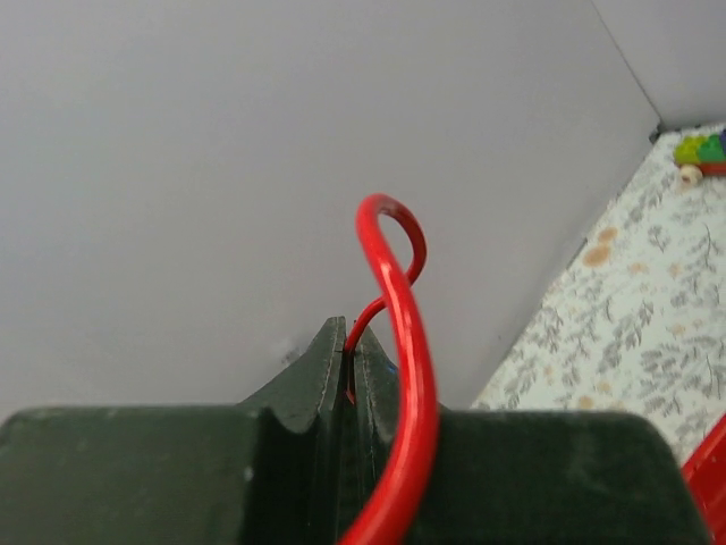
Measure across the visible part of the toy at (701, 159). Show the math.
Physical size ≈ 5.0 cm
Edge pixels: (698, 136), (704, 175)
Size in the image = √((704 − 698)² + (175 − 136)²) = 39 px
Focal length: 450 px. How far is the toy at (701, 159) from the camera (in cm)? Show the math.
Distance = focal length × physical size ÷ size in the image = 450 × 5.0 ÷ 39 = 57.7 cm
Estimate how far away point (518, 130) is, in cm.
62.4
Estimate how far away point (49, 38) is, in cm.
41.2
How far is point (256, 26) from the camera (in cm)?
47.9
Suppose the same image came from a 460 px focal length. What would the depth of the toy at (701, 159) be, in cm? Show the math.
Distance = focal length × physical size ÷ size in the image = 460 × 5.0 ÷ 39 = 59.0 cm
